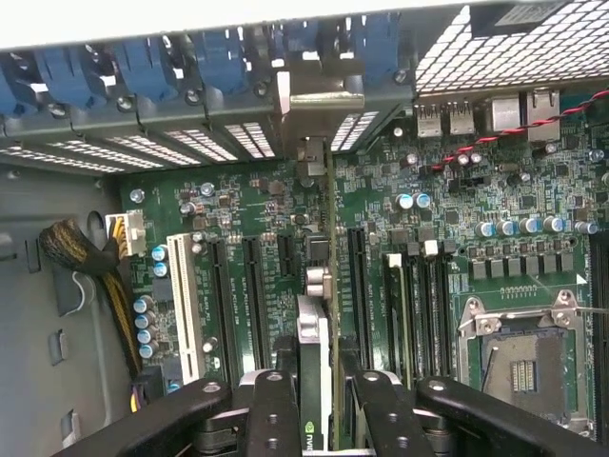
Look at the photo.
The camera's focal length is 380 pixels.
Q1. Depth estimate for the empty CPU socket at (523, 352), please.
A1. 22.4 cm

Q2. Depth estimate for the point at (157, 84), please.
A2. 9.9 cm

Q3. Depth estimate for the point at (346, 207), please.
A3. 22.0 cm

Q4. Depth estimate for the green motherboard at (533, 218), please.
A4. 21.2 cm

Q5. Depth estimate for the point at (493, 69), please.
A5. 15.5 cm

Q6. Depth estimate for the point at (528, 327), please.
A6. 22.3 cm

